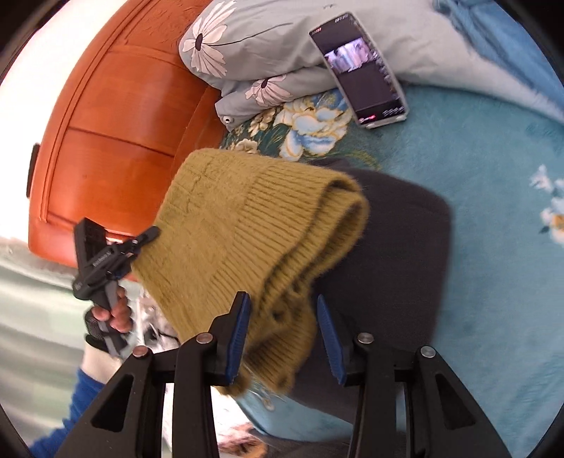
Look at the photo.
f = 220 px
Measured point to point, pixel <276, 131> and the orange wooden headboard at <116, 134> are 43.4cm apart.
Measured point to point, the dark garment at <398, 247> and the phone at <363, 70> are 21.7cm apart.
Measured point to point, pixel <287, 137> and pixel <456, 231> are 32.7cm apart.
